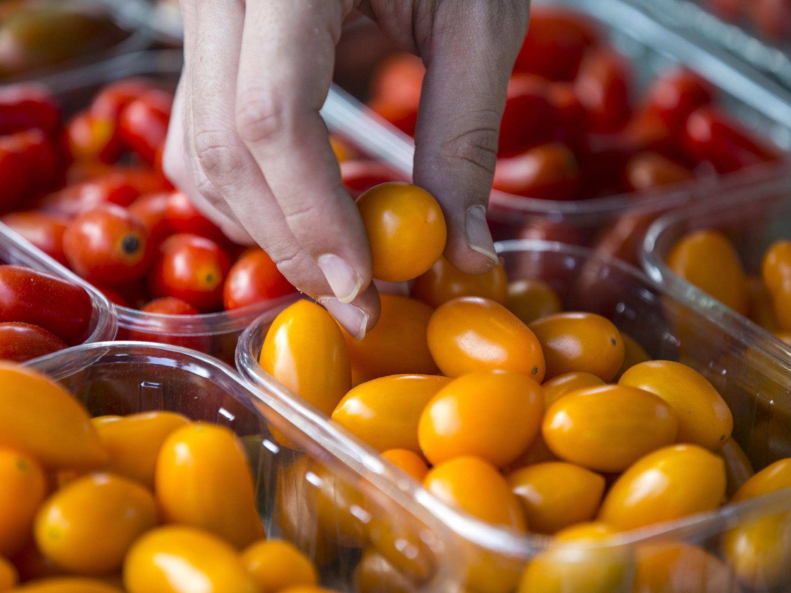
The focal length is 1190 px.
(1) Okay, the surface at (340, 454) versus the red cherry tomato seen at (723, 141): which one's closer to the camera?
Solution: the surface at (340, 454)
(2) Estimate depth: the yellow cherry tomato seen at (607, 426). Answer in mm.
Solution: about 262 mm
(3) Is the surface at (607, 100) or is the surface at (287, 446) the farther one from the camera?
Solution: the surface at (607, 100)
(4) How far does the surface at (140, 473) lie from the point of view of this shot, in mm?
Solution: about 256 mm
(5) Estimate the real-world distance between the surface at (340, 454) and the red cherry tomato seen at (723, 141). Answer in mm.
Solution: about 269 mm
